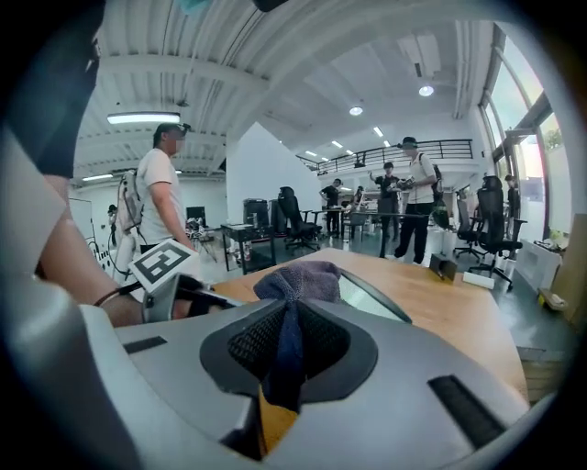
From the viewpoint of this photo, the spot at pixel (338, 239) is 11 ft away.
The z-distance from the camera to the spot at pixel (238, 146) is 9 ft.
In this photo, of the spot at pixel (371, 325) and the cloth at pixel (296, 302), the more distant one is the cloth at pixel (296, 302).
